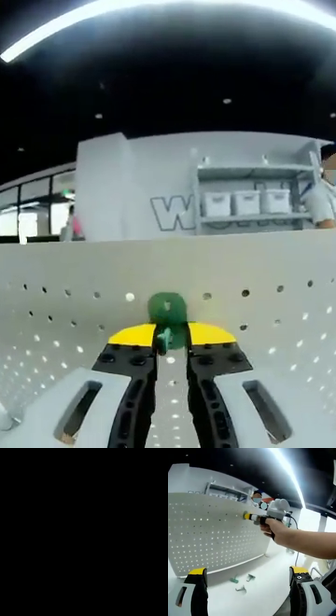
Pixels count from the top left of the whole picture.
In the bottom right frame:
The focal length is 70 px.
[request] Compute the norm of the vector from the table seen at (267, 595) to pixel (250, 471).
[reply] Approximately 329.4 centimeters.
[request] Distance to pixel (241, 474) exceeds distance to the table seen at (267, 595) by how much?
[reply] Close to 214.7 centimeters.
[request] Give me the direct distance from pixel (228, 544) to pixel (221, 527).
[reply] Best guess: 9.8 centimeters.
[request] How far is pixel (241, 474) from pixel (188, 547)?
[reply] About 329.2 centimeters.
